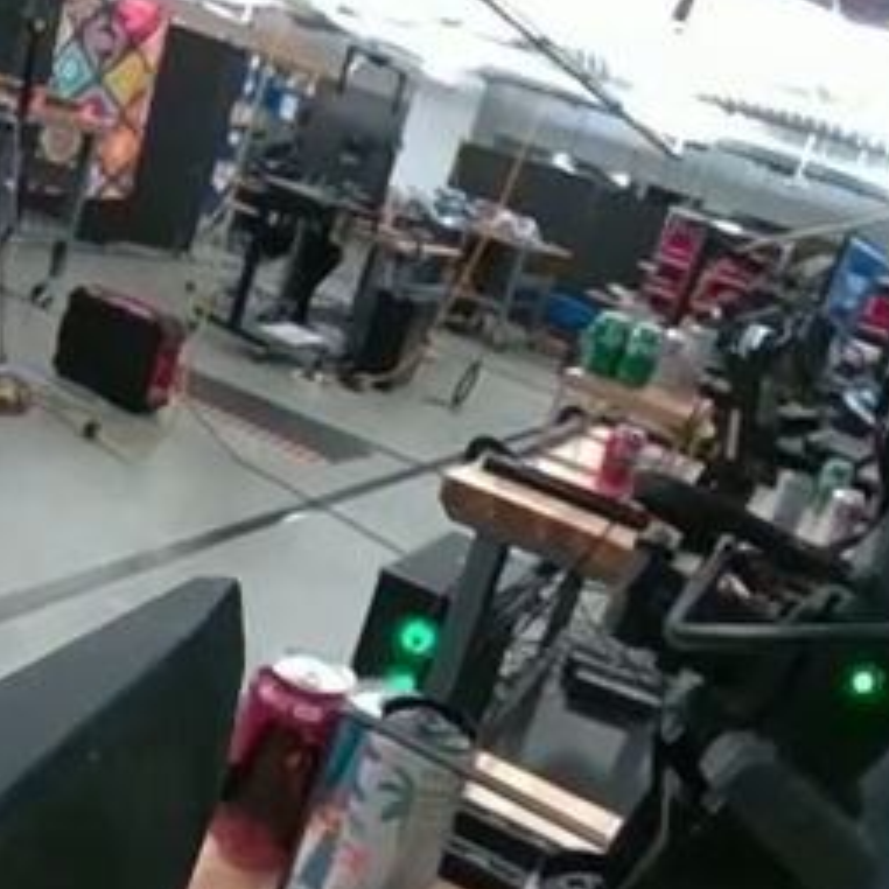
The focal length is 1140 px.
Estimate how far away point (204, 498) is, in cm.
383.1
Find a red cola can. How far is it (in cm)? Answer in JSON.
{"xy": [295, 698], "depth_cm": 66.8}
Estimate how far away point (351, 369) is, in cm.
563.6
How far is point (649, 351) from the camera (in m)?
2.22
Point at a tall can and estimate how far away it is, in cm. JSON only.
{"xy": [404, 796], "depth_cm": 58.2}
